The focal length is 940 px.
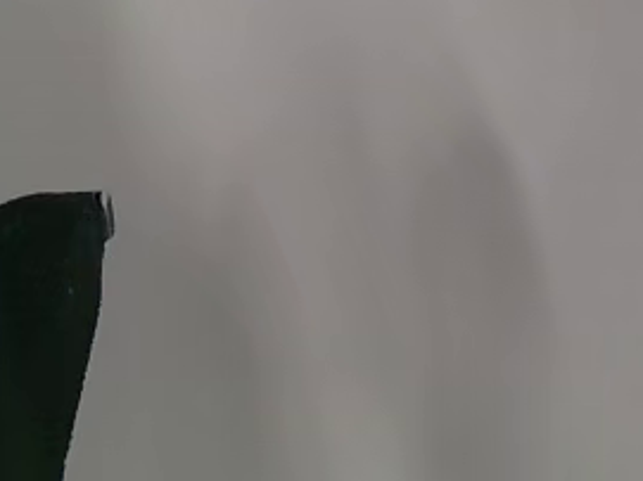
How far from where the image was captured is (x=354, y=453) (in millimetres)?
142

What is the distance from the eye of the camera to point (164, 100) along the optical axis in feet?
0.55

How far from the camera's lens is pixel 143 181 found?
158 millimetres

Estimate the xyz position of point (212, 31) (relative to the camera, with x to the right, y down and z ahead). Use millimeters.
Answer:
(-20, -39, 174)

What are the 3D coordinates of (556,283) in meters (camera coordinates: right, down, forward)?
(0.039, 0.007, 0.154)

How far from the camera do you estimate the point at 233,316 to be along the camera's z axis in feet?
0.49

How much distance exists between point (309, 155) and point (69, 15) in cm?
5.3

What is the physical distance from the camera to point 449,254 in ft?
0.51

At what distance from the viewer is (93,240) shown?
0.323 feet

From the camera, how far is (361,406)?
14.5cm

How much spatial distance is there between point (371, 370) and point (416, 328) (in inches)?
0.40

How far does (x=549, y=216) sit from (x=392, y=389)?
0.04 metres

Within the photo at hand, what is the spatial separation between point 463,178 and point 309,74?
0.03 metres

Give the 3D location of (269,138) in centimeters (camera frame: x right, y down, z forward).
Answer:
(-0.9, -1.8, 16.4)

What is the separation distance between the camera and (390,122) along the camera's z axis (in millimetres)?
167

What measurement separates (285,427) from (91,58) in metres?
0.08

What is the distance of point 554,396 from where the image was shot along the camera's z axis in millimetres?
146

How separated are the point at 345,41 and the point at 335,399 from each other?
0.223ft
